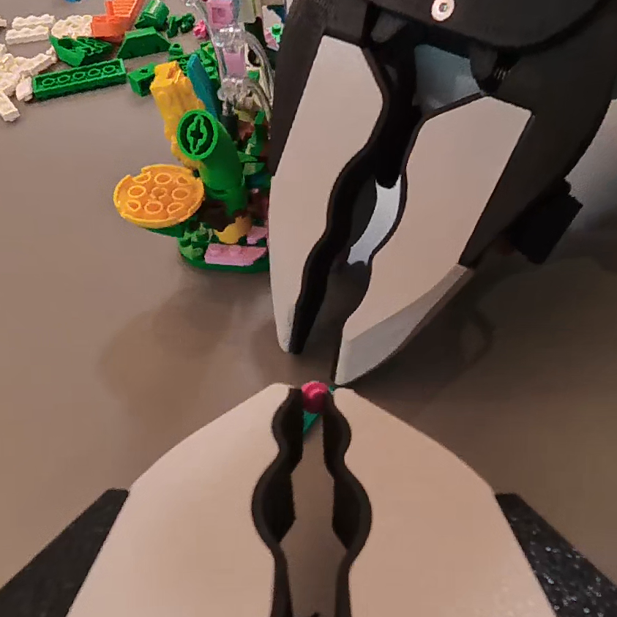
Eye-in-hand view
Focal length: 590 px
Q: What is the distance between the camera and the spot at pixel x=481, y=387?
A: The estimated depth of the spot at pixel x=481, y=387 from the camera is 19.9 cm.
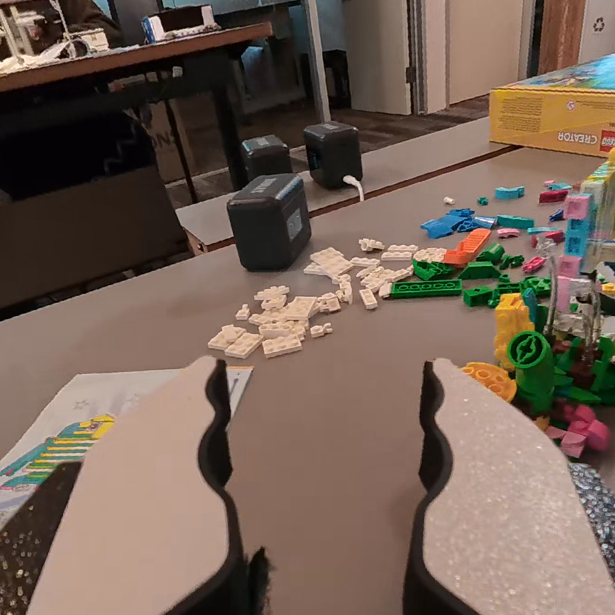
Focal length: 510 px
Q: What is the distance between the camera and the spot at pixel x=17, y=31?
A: The estimated depth of the spot at pixel x=17, y=31 from the camera is 173.7 cm.
